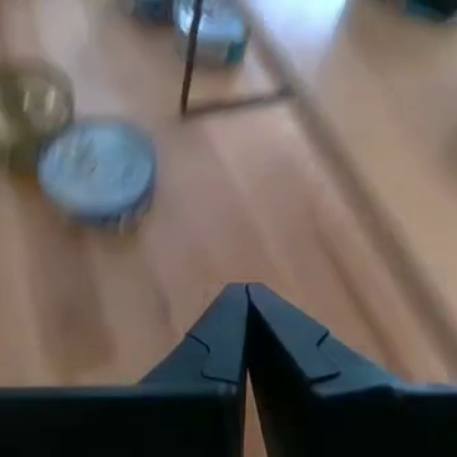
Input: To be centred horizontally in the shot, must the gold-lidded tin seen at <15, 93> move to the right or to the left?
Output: right
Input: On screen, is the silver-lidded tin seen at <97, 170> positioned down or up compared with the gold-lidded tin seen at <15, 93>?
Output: down
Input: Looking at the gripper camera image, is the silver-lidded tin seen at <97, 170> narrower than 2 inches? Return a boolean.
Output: False
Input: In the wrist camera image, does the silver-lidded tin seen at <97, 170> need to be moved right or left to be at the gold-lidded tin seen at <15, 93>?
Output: left
